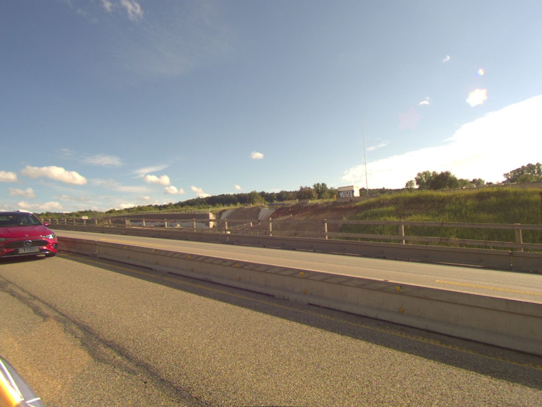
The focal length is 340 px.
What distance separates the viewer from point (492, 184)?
49.1 metres

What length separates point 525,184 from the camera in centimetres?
4202

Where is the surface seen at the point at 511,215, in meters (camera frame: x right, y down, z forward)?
(26.57, 1.32, 37.18)

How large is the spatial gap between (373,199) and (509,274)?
52105mm

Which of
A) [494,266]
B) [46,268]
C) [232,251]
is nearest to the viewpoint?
[46,268]

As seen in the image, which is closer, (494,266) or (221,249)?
(494,266)

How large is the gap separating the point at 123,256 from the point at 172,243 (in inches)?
288

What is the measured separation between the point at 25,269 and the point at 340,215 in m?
52.2

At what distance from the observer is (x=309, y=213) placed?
6516 centimetres

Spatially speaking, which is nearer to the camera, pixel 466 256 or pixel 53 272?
pixel 53 272

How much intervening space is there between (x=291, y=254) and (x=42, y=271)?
728 centimetres

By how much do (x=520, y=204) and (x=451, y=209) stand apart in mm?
7206

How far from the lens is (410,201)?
50.5 meters

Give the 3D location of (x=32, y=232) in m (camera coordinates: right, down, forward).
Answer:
(-7.69, 0.90, 10.99)

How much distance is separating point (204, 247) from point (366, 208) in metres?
44.1

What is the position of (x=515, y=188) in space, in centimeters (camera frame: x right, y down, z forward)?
(3070, -180, 4212)

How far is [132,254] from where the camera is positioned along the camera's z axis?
355 inches

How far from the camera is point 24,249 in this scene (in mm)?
10642

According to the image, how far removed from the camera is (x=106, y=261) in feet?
31.9

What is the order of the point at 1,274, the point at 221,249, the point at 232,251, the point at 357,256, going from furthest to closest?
the point at 221,249
the point at 232,251
the point at 357,256
the point at 1,274

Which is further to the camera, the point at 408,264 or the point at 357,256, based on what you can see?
the point at 357,256

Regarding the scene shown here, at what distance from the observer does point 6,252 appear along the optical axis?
10195mm

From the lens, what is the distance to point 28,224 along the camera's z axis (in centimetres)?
1197
